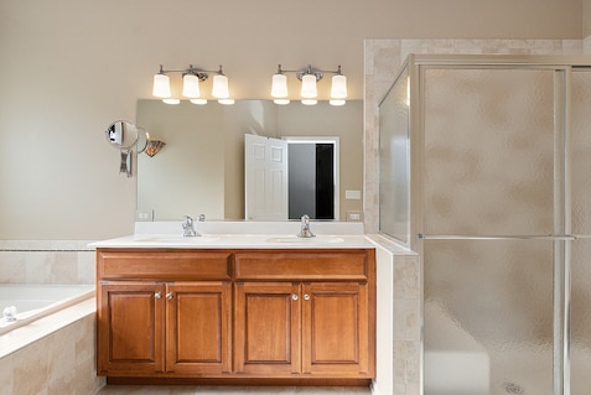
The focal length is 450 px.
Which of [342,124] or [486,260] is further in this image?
[342,124]

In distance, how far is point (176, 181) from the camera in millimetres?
3235

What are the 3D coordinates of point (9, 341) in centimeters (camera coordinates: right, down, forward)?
(-129, 65, 209)

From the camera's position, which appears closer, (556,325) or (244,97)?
(556,325)

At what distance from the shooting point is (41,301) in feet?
9.92

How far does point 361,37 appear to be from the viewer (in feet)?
10.5

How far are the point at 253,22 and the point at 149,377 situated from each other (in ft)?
7.92

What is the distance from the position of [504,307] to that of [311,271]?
1.02 metres

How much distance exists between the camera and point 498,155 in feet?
6.65

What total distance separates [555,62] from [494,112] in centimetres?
35

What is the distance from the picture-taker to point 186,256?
8.59ft

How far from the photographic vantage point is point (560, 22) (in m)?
3.12

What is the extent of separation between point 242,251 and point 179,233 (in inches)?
32.0

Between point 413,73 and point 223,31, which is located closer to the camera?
point 413,73

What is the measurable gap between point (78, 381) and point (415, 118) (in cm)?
221

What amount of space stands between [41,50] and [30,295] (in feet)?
5.58

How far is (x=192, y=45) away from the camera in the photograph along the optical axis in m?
3.26

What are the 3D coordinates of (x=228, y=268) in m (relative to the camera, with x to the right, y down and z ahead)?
(-0.38, 0.40, 2.60)

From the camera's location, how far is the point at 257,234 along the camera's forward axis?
3.18 m

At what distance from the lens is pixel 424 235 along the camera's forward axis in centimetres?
204

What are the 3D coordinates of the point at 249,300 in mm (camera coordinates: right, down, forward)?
(-258, 586, 2583)
